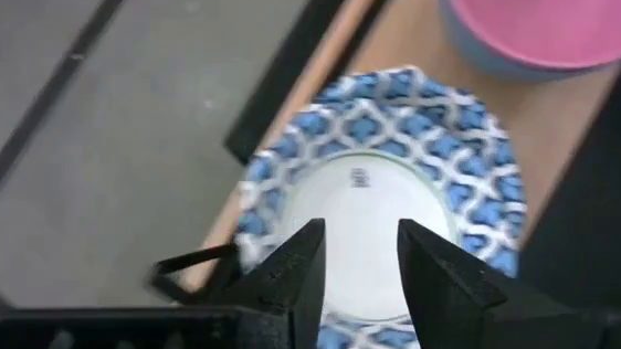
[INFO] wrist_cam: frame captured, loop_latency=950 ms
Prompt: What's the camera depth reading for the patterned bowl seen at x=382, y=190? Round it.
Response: 30 centimeters.

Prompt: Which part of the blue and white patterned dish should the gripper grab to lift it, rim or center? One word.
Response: Rim

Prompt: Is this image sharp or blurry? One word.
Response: Blurry

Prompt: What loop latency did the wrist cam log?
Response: The logged loop latency was 950 ms.

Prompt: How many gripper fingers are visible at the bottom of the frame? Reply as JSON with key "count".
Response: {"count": 2}

